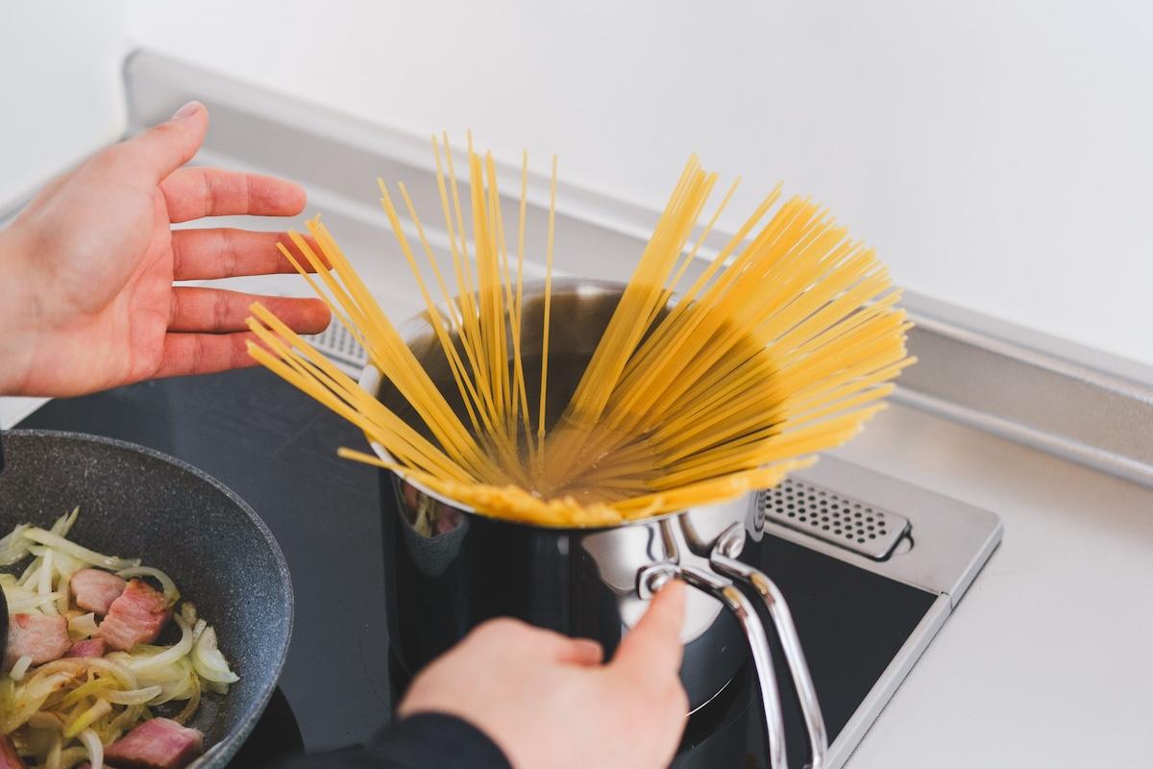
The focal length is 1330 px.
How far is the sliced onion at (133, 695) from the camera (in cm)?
77.9
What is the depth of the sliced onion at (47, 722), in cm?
76.2
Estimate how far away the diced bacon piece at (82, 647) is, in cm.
80.4
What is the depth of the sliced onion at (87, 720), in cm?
75.8
